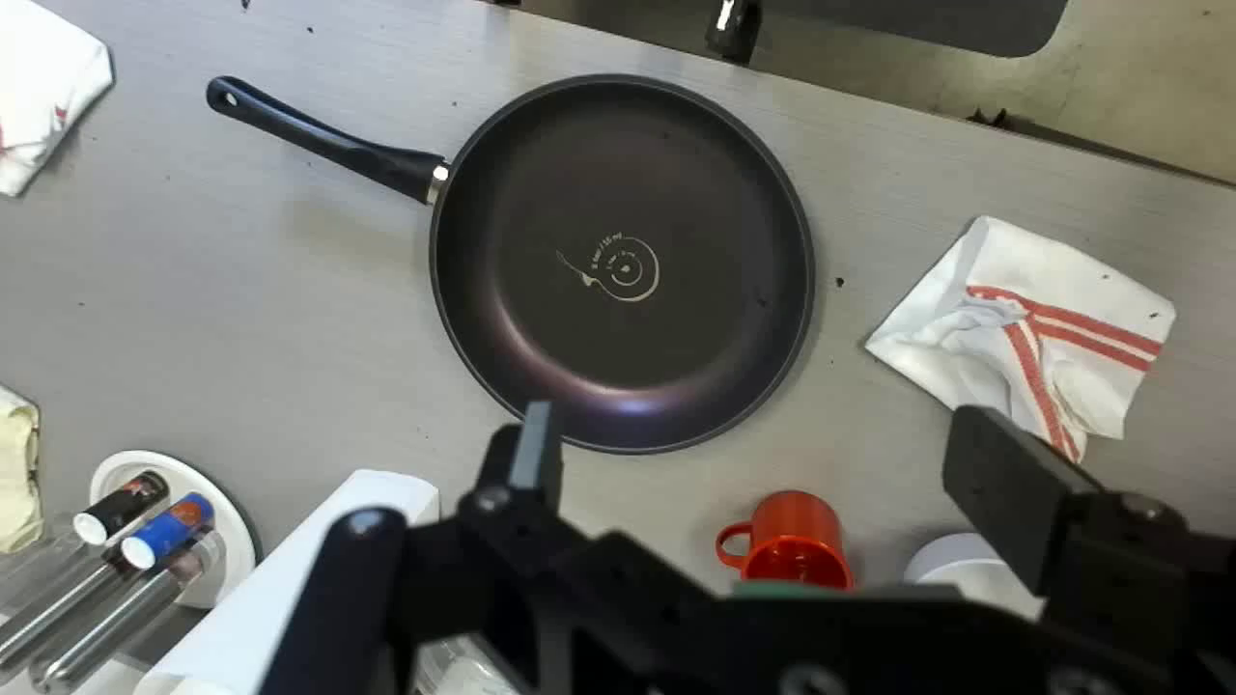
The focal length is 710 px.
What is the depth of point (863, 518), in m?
0.660
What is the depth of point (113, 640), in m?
0.763
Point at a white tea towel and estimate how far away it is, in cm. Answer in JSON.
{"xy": [1027, 331], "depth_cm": 48.0}
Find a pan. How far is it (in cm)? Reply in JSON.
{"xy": [624, 259], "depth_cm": 61.5}
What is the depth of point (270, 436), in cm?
80.1
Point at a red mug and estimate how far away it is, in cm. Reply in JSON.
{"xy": [792, 527], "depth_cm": 60.1}
